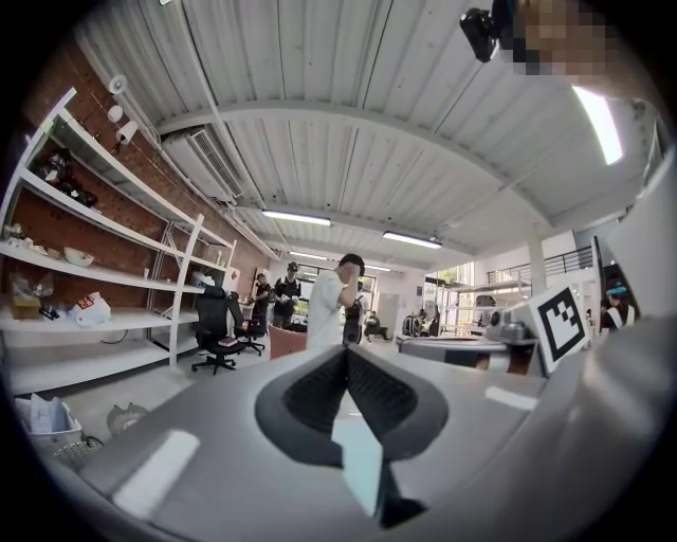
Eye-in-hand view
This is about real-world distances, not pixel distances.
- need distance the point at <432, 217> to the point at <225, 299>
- The distance is about 142 inches.
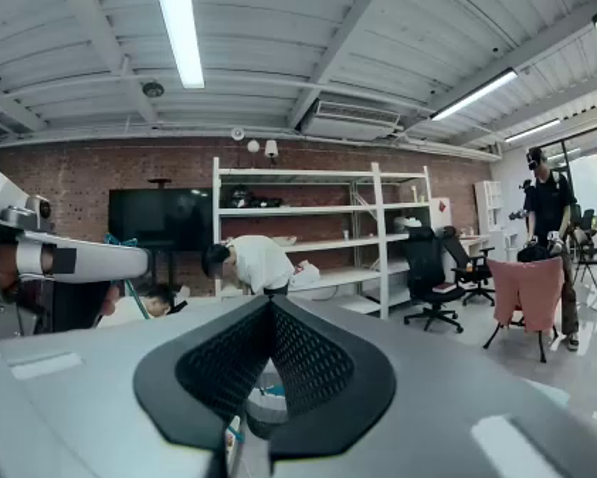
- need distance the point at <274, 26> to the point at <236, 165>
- The distance is about 69 inches.
